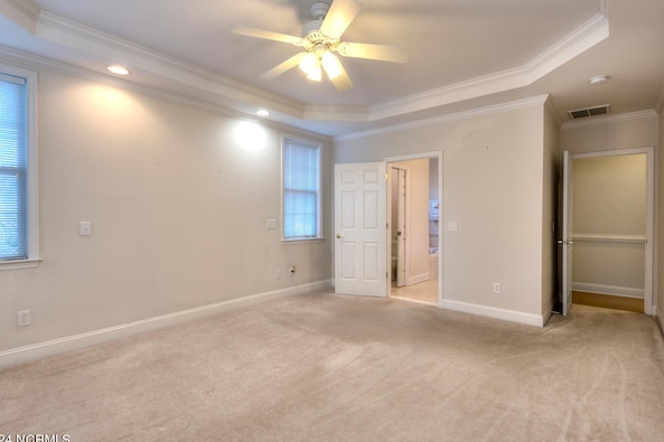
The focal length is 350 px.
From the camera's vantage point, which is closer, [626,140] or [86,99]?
[86,99]

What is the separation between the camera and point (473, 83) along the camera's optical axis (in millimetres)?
3841

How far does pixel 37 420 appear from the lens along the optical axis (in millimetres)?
2073

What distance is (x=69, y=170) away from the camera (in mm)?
3106

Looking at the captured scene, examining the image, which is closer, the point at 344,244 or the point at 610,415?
the point at 610,415

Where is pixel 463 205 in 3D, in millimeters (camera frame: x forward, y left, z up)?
(4460, -1669, 199)

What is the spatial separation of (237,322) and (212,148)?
208 centimetres

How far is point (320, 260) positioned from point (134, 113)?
131 inches

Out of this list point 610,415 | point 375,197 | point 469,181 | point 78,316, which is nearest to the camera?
point 610,415

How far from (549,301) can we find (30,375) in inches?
206

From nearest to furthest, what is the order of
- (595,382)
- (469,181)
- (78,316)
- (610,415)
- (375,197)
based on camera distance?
(610,415) → (595,382) → (78,316) → (469,181) → (375,197)

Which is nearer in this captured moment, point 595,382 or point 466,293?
point 595,382

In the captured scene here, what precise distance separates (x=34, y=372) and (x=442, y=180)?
180 inches

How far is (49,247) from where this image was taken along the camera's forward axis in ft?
9.82

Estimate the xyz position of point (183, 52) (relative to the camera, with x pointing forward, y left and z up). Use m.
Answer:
(3.21, 1.37, 1.56)

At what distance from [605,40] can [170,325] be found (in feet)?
15.4

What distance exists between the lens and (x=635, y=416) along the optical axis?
2136 mm

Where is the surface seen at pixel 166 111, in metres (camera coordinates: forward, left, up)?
(3.79, 1.81, 1.19)

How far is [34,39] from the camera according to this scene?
8.66 ft

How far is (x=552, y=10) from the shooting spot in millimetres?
2534

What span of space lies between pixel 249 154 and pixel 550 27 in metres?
3.44

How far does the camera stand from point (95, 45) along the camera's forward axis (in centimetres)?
288

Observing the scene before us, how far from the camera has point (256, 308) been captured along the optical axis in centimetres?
451
